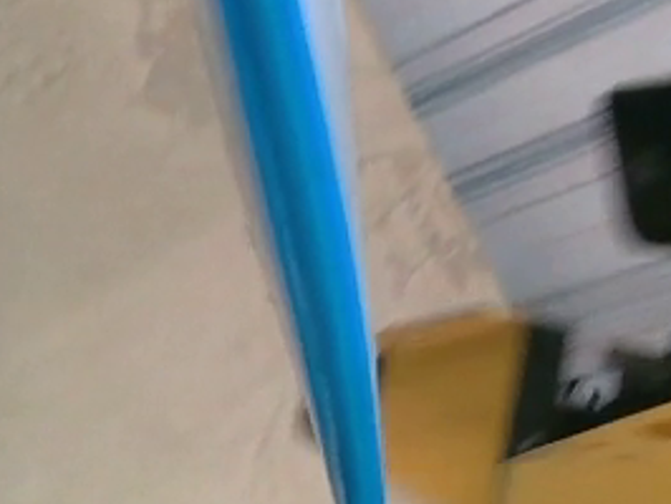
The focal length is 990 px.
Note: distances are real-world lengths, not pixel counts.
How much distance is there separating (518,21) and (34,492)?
478 millimetres

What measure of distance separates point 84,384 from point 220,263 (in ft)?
0.347

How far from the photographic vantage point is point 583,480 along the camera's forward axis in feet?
0.494

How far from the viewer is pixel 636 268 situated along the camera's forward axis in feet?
2.360

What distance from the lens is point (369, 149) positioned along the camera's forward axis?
62.0 centimetres

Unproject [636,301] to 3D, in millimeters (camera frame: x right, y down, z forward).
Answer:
(225, 36, 729)

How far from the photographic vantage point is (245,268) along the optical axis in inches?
19.41

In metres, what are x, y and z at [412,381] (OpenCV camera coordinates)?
(0.019, 0.031, 0.241)

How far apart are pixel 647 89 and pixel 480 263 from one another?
46.0cm

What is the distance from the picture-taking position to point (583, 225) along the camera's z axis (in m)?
0.725

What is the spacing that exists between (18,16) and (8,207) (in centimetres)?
9.1

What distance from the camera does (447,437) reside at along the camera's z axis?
245mm

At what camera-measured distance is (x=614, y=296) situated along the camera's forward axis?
73.6 centimetres

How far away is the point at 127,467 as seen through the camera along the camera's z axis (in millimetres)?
398

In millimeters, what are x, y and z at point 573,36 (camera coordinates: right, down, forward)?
(166, -151, 677)

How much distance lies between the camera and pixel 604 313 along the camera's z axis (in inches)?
29.31

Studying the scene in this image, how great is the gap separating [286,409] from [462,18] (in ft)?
1.159

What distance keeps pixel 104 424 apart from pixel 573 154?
1.417 feet
